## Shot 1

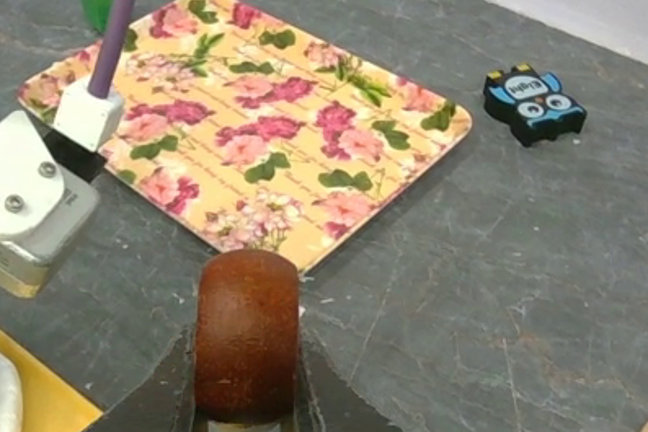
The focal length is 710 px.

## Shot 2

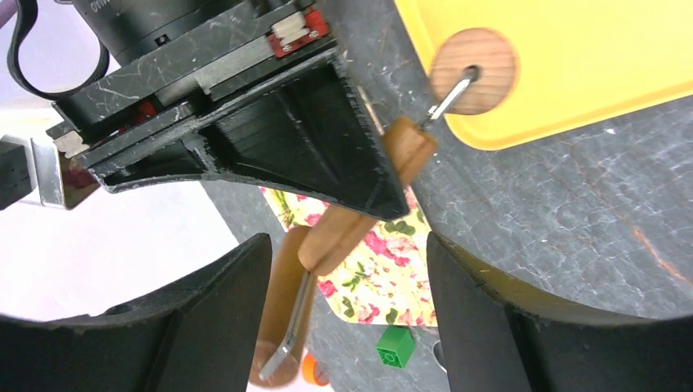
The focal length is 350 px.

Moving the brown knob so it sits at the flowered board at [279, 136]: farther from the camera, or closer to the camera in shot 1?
farther
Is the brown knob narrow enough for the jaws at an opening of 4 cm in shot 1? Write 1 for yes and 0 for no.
1
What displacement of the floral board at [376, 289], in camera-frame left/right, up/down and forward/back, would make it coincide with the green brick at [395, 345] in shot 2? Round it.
2 cm to the right, 7 cm down, 1 cm back
